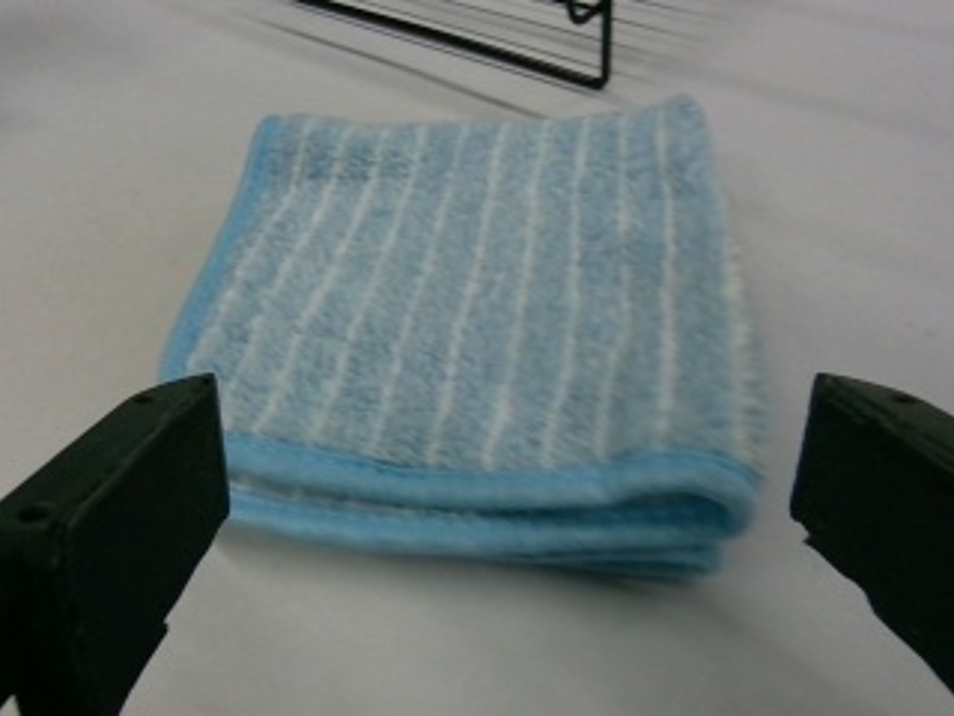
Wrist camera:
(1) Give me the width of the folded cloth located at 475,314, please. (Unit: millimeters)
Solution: The physical width of the folded cloth located at 475,314 comes out to 148 mm.
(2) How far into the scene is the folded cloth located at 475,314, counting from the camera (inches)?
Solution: The estimated depth of the folded cloth located at 475,314 from the camera is 6.7 in.
